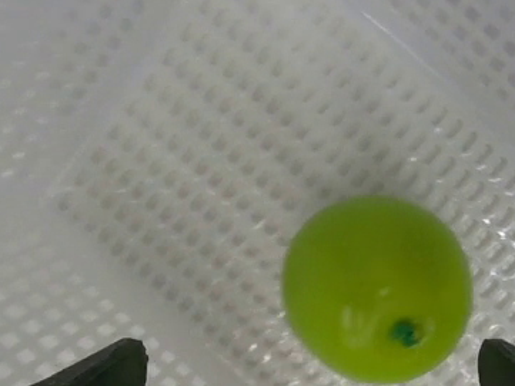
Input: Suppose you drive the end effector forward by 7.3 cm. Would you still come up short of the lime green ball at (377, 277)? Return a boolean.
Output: false
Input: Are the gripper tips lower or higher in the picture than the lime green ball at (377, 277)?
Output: lower
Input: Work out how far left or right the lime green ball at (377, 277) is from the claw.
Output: 2.3 cm to the right
